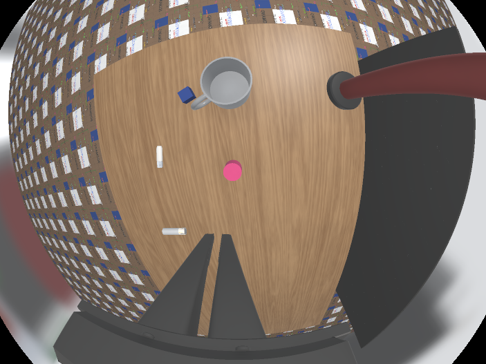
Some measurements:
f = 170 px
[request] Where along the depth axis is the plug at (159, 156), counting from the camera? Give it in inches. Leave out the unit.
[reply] 13.7
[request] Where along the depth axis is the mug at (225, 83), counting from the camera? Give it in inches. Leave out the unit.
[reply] 12.1
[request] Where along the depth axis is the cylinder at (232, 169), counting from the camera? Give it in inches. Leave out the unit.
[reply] 13.3
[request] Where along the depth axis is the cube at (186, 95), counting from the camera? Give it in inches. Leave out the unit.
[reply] 11.6
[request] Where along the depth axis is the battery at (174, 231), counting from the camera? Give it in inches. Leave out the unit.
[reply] 15.9
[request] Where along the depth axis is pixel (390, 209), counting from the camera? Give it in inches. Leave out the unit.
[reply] 17.1
